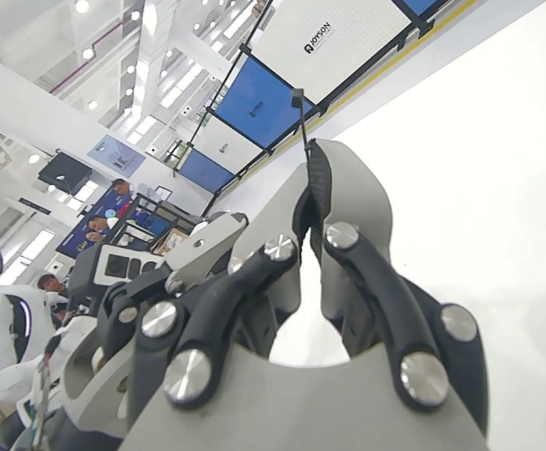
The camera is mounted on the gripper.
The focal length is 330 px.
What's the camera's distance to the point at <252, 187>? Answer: The estimated depth of the point at <252, 187> from the camera is 3.90 m.
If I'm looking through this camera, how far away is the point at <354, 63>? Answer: In this image, the depth of the point at <354, 63> is roughly 2.48 m.
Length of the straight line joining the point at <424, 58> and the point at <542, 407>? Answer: The estimated distance from the point at <542, 407> to the point at <424, 58> is 2.11 m.
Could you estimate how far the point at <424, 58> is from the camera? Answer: The point at <424, 58> sits 1.69 m from the camera.
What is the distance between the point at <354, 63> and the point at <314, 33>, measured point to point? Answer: The actual distance between the point at <354, 63> and the point at <314, 33> is close to 0.45 m.
